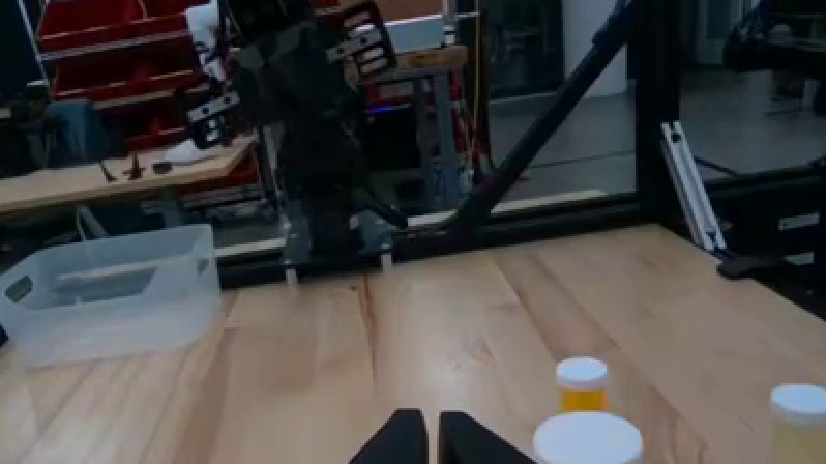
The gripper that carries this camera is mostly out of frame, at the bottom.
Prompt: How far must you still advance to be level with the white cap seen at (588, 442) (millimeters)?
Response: 160 mm.

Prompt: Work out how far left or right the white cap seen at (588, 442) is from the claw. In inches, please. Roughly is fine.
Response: Right by 3 in.

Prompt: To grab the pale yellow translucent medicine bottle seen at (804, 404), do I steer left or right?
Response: Right.

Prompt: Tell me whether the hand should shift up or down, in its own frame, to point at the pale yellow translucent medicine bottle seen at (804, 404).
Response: Down.

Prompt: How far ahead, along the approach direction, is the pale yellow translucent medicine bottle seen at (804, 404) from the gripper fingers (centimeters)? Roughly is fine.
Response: 18 cm.

